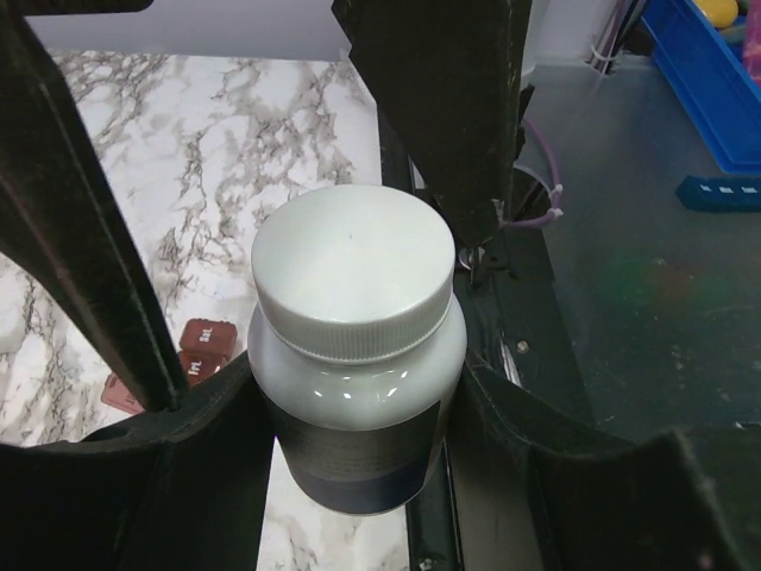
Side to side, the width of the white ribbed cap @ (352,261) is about 35 millimetres.
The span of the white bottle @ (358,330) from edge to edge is 47 millimetres.
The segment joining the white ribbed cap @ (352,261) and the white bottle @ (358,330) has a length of 14 millimetres.
